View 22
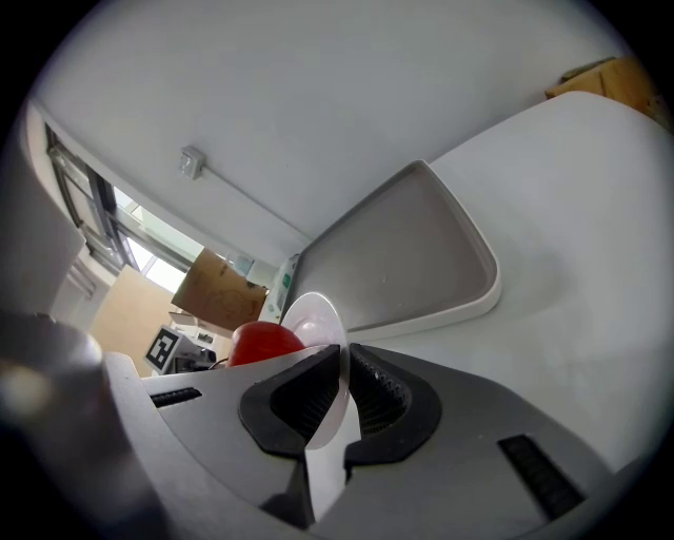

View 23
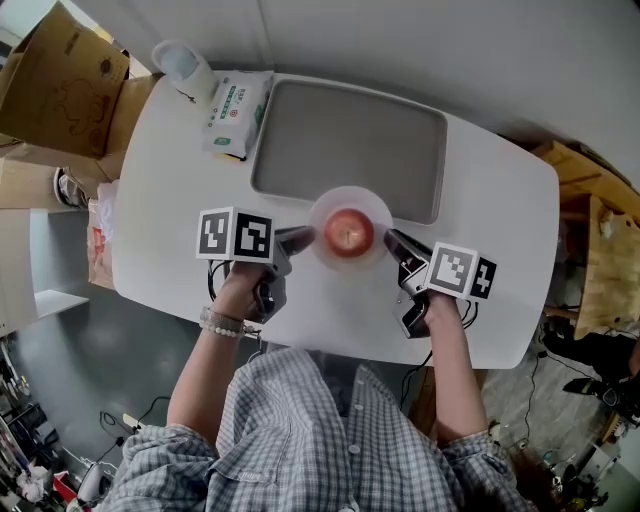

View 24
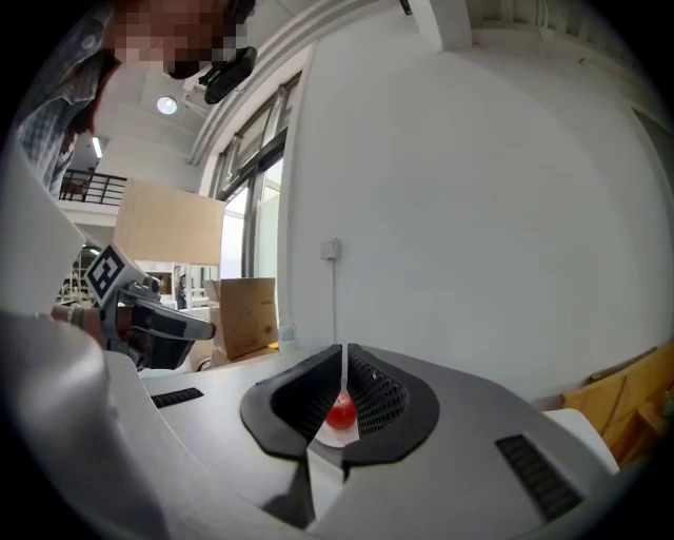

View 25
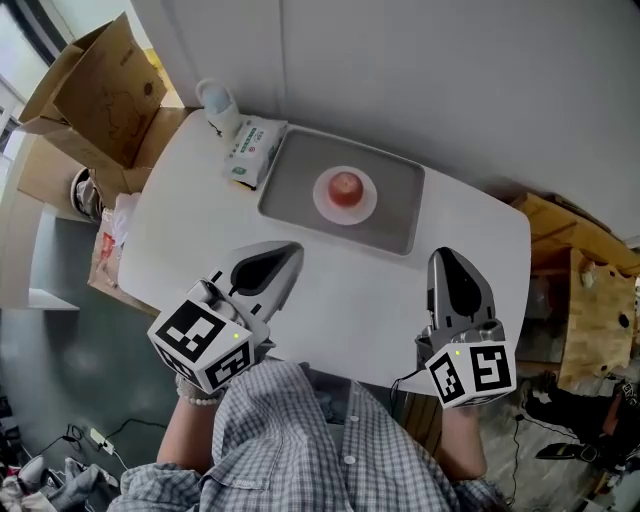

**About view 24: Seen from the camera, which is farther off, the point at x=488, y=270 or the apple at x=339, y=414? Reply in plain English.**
The point at x=488, y=270 lies farther out.

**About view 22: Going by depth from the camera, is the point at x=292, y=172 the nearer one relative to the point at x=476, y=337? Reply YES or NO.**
NO

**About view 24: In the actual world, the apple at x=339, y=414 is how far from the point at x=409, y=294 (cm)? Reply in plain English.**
Looks like 41.7 centimetres.

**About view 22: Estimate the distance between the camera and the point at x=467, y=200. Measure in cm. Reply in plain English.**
16.9 centimetres from the camera.

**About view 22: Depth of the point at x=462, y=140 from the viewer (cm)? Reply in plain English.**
29.7 centimetres.

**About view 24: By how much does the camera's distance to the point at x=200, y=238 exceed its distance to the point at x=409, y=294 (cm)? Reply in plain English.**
65.6 centimetres behind.

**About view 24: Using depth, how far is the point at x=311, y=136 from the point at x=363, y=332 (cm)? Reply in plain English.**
Just about 112.7 centimetres.

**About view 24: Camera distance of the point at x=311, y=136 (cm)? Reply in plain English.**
About 81.0 centimetres from the camera.

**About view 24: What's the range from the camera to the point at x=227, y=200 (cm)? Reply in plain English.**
The camera is 236.1 centimetres from the point at x=227, y=200.

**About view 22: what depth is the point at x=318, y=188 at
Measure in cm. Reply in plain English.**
About 45.0 centimetres from the camera.

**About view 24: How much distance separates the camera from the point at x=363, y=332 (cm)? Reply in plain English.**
Somewhere near 60.5 centimetres.

